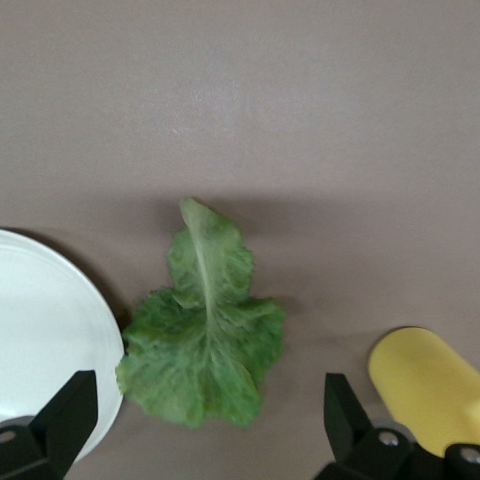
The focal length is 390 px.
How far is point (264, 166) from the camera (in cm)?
27.4
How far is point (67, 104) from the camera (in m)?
0.265
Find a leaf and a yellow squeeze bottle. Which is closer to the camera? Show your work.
Leaf: at (203, 330), depth ≈ 28.2 cm
Yellow squeeze bottle: at (458, 390), depth ≈ 22.0 cm
Comparison: 22.0 < 28.2
Closer to the camera: yellow squeeze bottle
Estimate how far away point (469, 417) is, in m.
0.198
